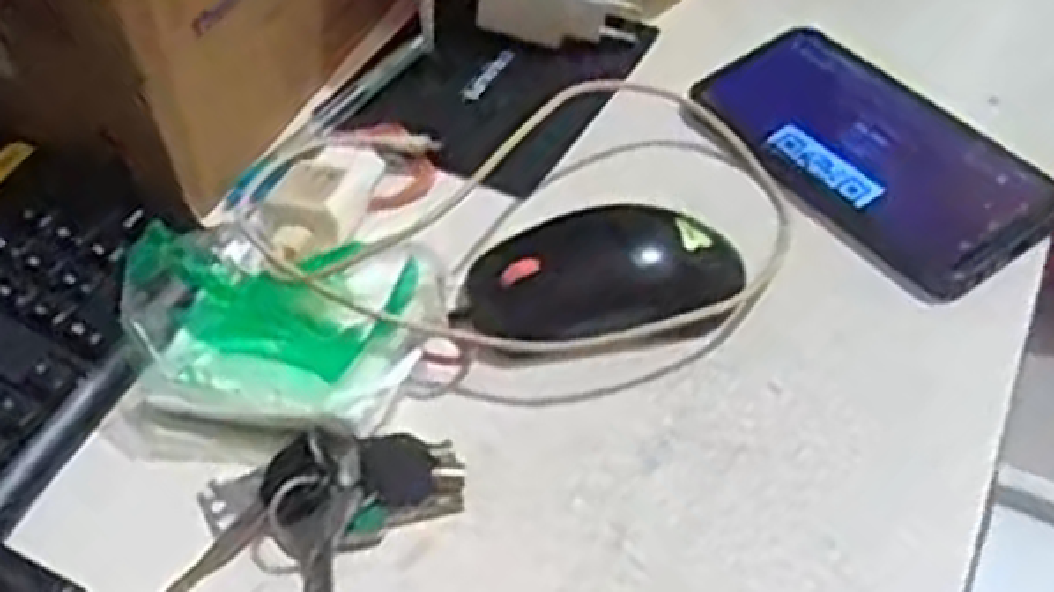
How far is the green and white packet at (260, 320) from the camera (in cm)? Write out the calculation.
Edge pixels: (122, 278), (442, 311)
Actual span ≈ 13.0 cm
Span in pixels = sqrt((442 - 122)^2 + (311 - 278)^2) = 322 px
Focal length ≈ 1280 px
Depth = focal length * actual span / span in pixels = 1280 * 13.0 / 322 = 51.7 cm
